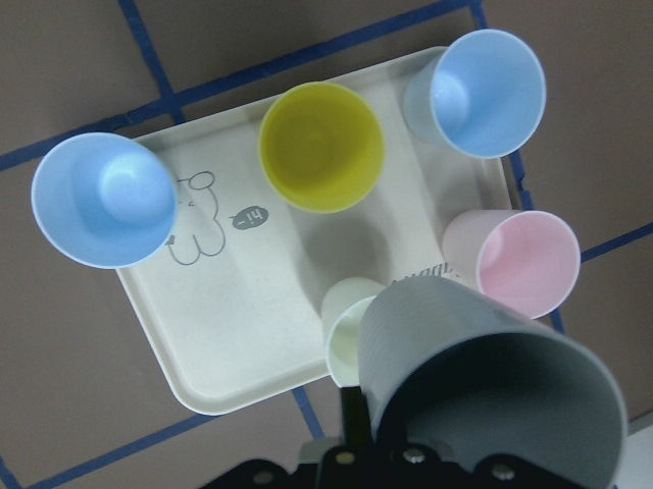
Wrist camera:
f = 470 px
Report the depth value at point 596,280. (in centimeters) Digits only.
43.3
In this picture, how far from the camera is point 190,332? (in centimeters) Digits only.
37.0
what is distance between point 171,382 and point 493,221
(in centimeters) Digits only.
26.8
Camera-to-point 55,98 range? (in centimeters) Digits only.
32.1
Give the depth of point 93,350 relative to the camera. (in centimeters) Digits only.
36.1
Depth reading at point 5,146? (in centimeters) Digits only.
32.1
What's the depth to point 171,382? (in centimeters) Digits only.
36.7
